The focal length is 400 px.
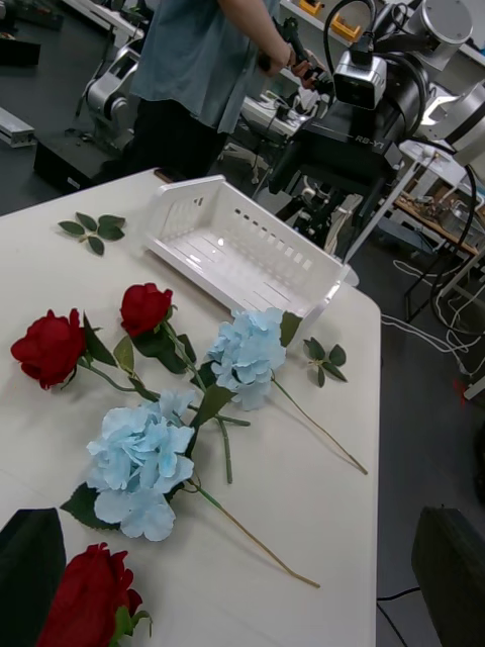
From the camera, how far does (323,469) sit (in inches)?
22.24

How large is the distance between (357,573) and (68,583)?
1.120 feet

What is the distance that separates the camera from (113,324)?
0.581 m

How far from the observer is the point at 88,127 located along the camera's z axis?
117.88 inches

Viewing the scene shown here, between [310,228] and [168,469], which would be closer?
[168,469]

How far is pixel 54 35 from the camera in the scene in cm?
436.5

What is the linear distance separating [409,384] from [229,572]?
7.587 ft

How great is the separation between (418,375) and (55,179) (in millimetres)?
2503

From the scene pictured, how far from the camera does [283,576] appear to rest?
1.396ft

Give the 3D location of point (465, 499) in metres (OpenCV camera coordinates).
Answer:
(1.088, 0.854, 1.897)

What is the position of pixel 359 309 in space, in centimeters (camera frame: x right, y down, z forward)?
(30.5, -3.6, 101.8)

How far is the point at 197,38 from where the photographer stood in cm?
111.5

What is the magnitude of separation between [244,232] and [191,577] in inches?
27.86

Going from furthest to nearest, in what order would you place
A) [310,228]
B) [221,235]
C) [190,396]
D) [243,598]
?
[310,228] > [221,235] > [190,396] > [243,598]

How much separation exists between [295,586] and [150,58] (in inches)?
52.74

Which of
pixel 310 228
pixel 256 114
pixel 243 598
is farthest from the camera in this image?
pixel 256 114

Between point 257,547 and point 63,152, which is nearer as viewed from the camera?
point 257,547

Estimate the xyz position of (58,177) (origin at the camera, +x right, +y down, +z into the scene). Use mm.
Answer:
(-991, -798, 2142)

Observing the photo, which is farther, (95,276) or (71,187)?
(71,187)

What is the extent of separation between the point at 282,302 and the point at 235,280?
4.28 inches

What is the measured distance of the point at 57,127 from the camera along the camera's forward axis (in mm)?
2741

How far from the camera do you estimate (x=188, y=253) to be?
2.665 ft

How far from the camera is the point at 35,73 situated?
331.7 centimetres
